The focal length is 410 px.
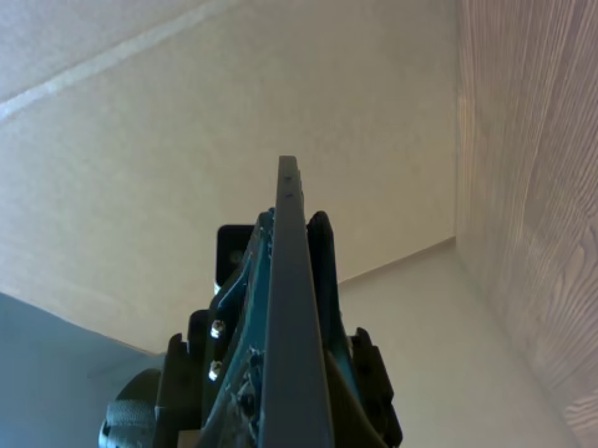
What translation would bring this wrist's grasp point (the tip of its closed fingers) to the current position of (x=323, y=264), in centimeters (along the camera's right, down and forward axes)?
(0.7, -2.1, 4.1)

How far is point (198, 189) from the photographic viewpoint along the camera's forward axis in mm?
571

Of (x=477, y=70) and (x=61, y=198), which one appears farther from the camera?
(x=61, y=198)

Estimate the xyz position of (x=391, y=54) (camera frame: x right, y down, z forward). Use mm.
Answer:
(112, -205, 483)

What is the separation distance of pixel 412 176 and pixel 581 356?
0.357 m

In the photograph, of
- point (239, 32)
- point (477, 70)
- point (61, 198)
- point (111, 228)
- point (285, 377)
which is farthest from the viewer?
point (111, 228)

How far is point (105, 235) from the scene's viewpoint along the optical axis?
59.9cm

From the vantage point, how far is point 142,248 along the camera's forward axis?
25.33 inches

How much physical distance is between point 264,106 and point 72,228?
32.5cm

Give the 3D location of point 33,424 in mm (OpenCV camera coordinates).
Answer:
(-1013, 767, 1538)

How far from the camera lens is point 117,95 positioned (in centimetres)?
43.0

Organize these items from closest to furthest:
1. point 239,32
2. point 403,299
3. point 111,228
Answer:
point 239,32 → point 111,228 → point 403,299

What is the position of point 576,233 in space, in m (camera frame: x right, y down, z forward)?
(0.298, 0.010, 0.428)

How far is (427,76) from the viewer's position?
523 mm

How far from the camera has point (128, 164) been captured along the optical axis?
0.508 metres

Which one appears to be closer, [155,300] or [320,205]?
[320,205]

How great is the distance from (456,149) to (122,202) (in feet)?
1.702

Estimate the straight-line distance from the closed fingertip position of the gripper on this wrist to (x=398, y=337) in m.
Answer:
0.882

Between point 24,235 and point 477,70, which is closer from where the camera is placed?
point 477,70

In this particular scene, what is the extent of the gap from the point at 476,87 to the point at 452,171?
0.227 meters

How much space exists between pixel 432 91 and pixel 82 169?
1.528 feet

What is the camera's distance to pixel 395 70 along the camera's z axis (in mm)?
503

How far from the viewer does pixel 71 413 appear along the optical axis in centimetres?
158.3

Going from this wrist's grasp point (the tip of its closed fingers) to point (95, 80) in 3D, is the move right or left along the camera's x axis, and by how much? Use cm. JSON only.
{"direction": "left", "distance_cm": 20.9}

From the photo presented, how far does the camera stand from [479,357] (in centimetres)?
85.3

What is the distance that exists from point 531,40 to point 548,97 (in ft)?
0.179

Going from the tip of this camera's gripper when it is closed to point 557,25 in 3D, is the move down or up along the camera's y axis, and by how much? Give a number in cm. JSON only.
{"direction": "up", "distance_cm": 19.4}
